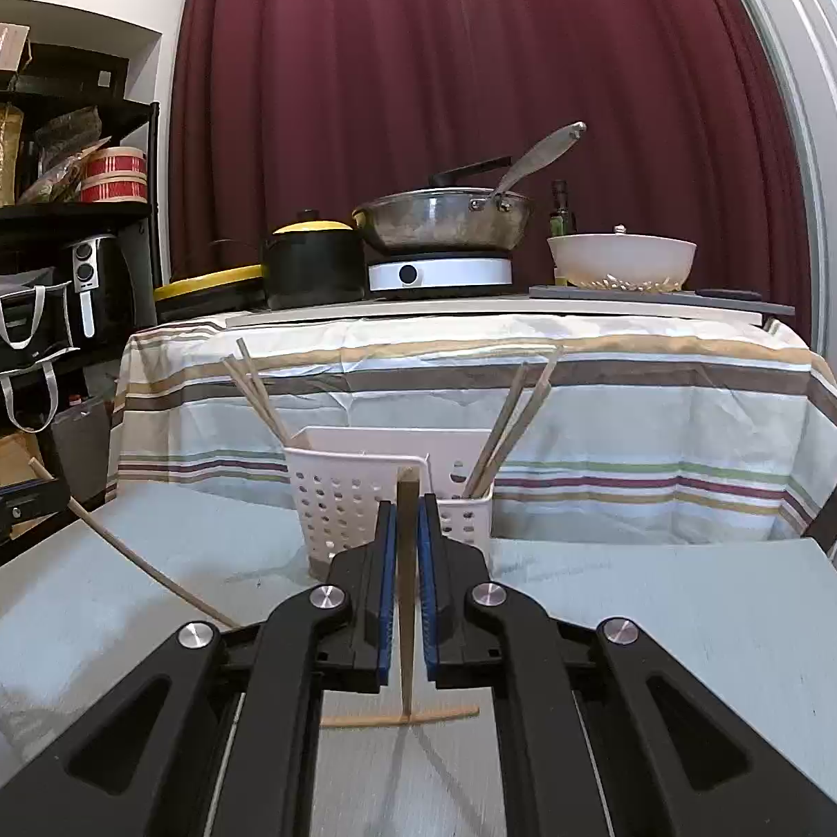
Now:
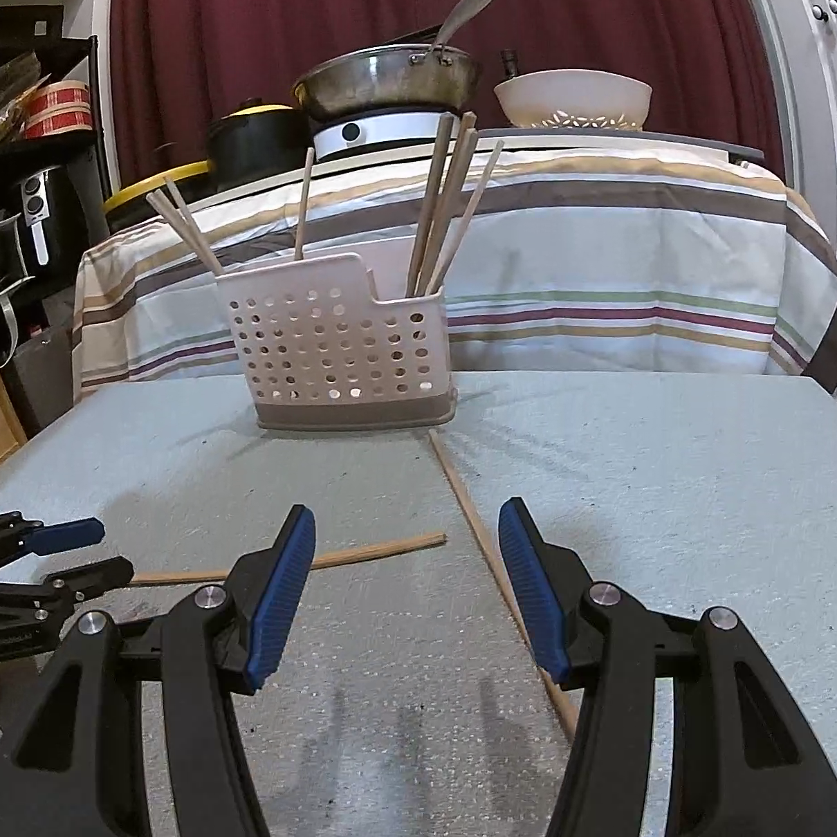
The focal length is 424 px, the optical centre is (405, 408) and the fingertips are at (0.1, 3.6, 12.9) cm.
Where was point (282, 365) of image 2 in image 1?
[340, 534]
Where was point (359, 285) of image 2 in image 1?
[420, 483]
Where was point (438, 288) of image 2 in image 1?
[491, 484]
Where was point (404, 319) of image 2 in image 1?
[457, 516]
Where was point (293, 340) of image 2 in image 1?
[354, 518]
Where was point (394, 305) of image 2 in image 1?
[450, 504]
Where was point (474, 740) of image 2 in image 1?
out of view
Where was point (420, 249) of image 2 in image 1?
[483, 463]
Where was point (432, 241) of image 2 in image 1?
[496, 459]
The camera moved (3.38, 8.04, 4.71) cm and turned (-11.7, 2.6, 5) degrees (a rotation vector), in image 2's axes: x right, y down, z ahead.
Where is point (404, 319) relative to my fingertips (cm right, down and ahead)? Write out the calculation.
Same point in image 1: (457, 516)
Lens distortion: small
Without the rotation = (457, 516) rotated by (11.7, -2.6, -5) degrees = (441, 423)
Shift in y = 423 - 319 = 104 px
Pixels from centre = 423 - 408 = 15 px
Depth = (focal length · move down - pixels from centre · move ahead) / shift = (424 · 8.04 - 15 · 4.71) / 104 = (3408.96 - 70.65) / 104 = 3338.31 / 104 = 32.1 cm
Right of the camera = (x - centre x) · depth / focal length = (404 - 405) · 32.1 / 424 = -0.1 cm
Down from the camera = (y - centre y) · depth / focal length = (319 - 408) · 32.1 / 424 = -6.7 cm
Offset = (right, down, depth) - fingertips = (-0.1, -6.7, 32.1) - (0.1, 3.6, 12.9) = (-0.2, -10.3, 19.2) cm
Between the fingers? no
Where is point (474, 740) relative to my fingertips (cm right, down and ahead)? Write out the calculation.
Same point in image 1: out of view, so can't triangulate
Depth ≈ 13.0 cm
Right of the camera ≈ 2.8 cm
Down from the camera ≈ 13.4 cm
Offset = (right, down, depth) - fingertips = (2.8, 13.4, 13.0) - (0.1, 3.6, 12.9) = (2.7, 9.8, 0.1) cm
Between the fingers? no
